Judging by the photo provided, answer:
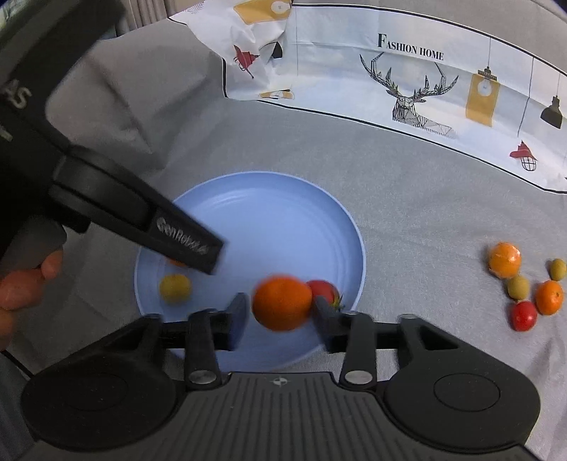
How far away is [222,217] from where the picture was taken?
248 millimetres

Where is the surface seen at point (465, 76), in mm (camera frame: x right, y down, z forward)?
(321, -284, 315)

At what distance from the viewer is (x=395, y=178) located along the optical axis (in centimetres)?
28.3

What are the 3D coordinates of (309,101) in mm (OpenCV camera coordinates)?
(46, -226, 397)

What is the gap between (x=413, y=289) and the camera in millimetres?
202

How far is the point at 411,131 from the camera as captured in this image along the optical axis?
342 mm

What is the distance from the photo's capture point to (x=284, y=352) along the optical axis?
0.169m

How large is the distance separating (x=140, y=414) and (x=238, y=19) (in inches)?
20.47

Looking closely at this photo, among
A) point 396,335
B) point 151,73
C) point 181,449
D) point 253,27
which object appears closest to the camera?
point 181,449

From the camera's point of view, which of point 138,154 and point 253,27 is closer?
point 138,154

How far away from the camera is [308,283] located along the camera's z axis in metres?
0.189

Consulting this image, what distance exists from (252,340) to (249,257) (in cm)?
7.3

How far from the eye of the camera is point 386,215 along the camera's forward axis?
251 mm

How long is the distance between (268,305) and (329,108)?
361mm

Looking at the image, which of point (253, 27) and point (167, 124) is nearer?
point (167, 124)

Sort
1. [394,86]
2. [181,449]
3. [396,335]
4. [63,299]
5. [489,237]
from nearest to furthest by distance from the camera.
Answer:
[181,449] < [396,335] < [63,299] < [489,237] < [394,86]

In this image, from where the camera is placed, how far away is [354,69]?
1.348ft

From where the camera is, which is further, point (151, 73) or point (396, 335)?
point (151, 73)

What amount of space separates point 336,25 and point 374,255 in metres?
0.425

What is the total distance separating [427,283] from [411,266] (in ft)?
0.071

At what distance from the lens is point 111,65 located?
0.694ft

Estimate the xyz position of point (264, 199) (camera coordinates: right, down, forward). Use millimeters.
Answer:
(-17, -38, 256)

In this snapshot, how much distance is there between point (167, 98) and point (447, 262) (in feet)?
1.196
